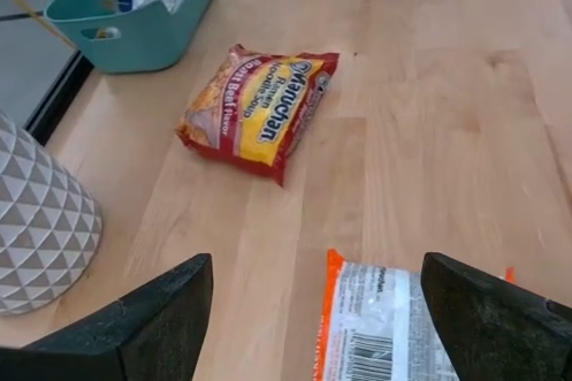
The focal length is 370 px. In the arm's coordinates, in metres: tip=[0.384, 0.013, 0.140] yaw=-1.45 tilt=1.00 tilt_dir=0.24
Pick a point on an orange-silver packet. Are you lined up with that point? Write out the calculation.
Orange-silver packet: at (388, 347)
Going straight down, the gripper lands at: (345, 370)
Error right in the image ≈ 0.024 m
Error up in the image ≈ 0.010 m
Image right, in the arm's axes = (cos(yaw), sin(yaw)) = (cos(-1.45), sin(-1.45)) = (0.121, -0.993)
Image up, in the arm's axes = (-sin(yaw), cos(yaw)) = (0.993, 0.121)
Move = error right × image right + error up × image up = 0.024 × (0.121, -0.993) + 0.010 × (0.993, 0.121) = (0.013, -0.023) m
New position = tip + move = (0.384, 0.013) + (0.013, -0.023) = (0.397, -0.010) m
Length of the move = √(0.013² + (-0.023)²) = 0.026 m
Lined up (within 0.02 m)? 0.026 ≥ 0.02, so no
